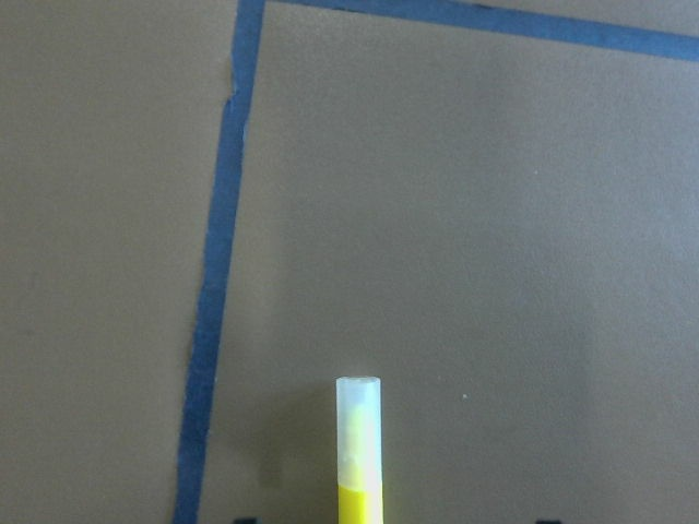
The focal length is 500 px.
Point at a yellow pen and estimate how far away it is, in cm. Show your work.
Location: (360, 499)
Edge pixels: (338, 450), (381, 449)
Span in the image = sqrt((381 - 338)**2 + (450 - 449)**2) = 43 px
Actual span ~ 1.5 cm
Depth = focal length * actual span / span in the image = 500 * 1.5 / 43 = 17.4 cm
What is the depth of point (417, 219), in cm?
19.2
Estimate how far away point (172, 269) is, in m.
0.185
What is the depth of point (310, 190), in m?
0.190
